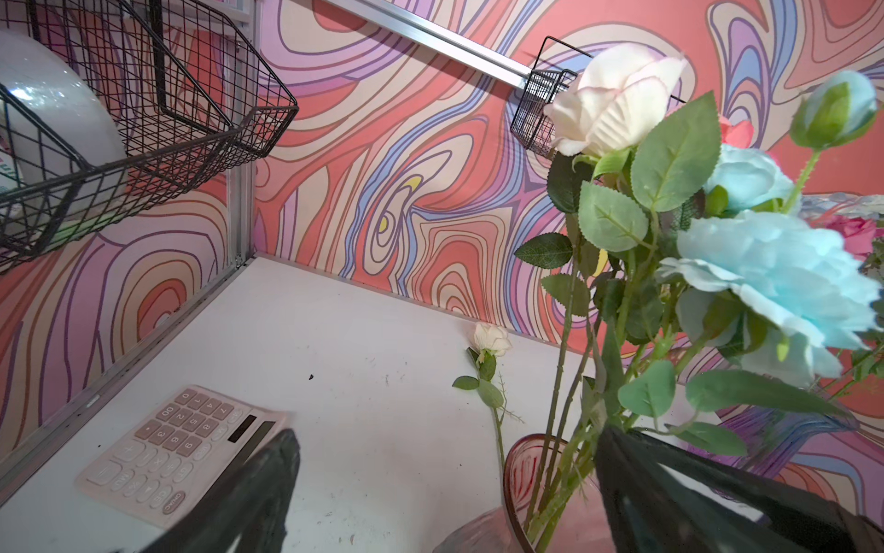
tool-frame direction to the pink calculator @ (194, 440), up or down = down
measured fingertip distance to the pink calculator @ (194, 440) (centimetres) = 38.0
